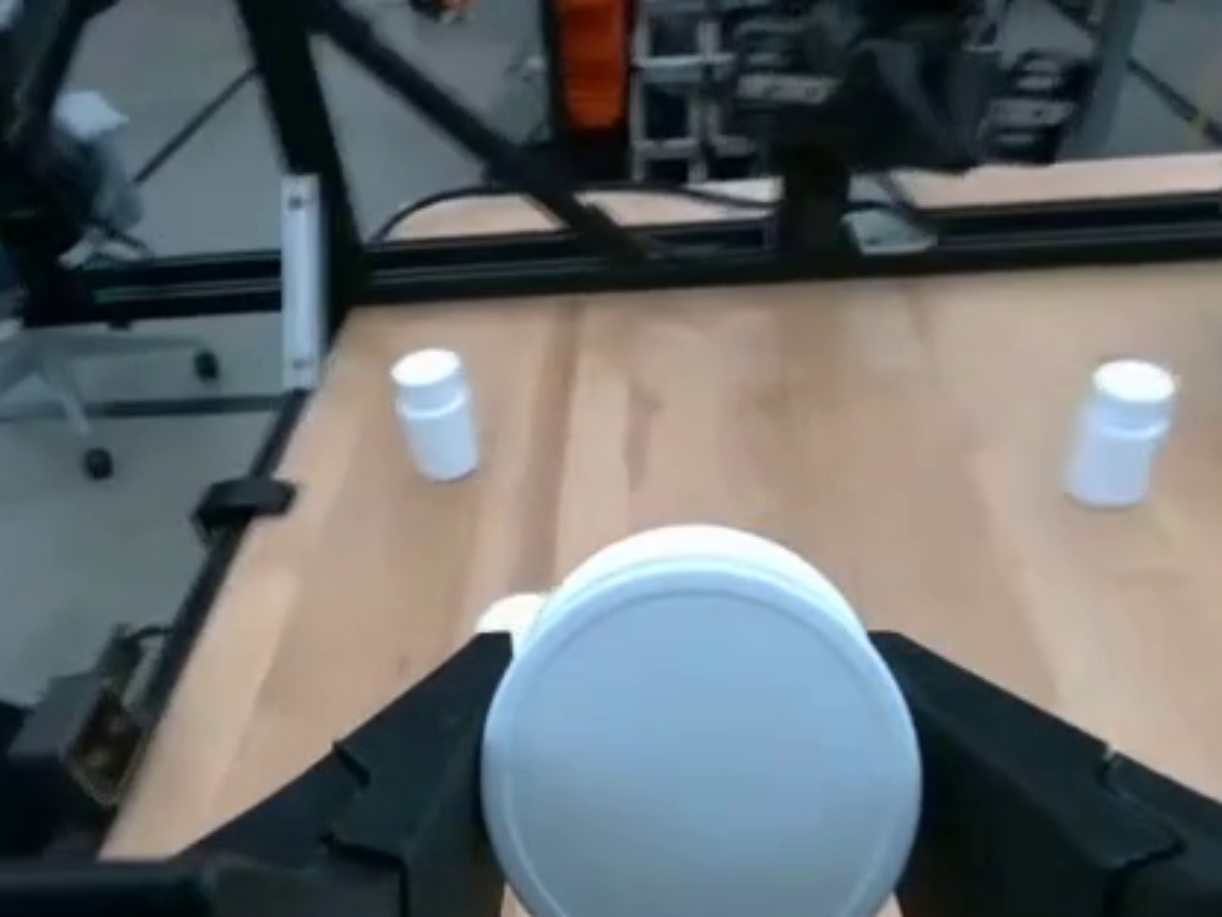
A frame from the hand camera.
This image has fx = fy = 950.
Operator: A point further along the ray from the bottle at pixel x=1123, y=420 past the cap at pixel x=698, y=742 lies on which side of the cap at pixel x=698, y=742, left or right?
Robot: left
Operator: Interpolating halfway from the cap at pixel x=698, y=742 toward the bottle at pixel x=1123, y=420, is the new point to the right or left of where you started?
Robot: right
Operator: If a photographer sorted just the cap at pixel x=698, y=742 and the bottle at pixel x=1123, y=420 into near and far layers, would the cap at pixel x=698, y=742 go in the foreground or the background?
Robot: the foreground
